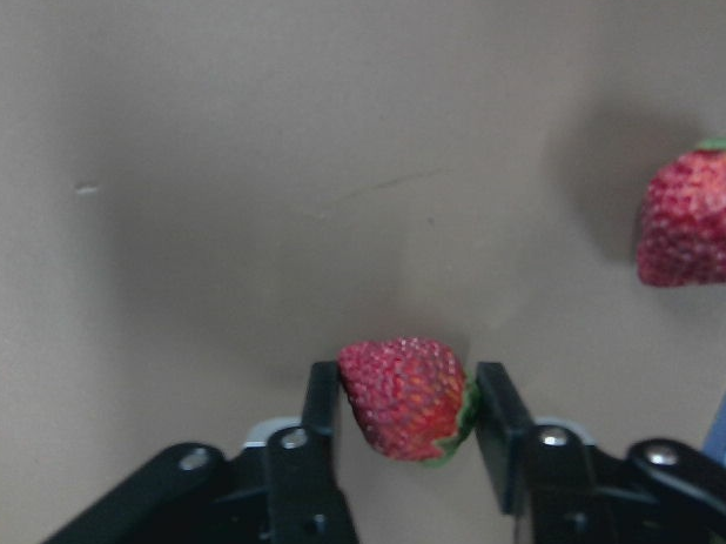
How far does the surface at 298,39 lie from the point of view of this shot, in inches? 4.8in.
the camera and the surface at 567,321 more than 9in apart? No.
How far do you reckon the surface at 567,321 is from the surface at 579,346, in inches? 0.3in.
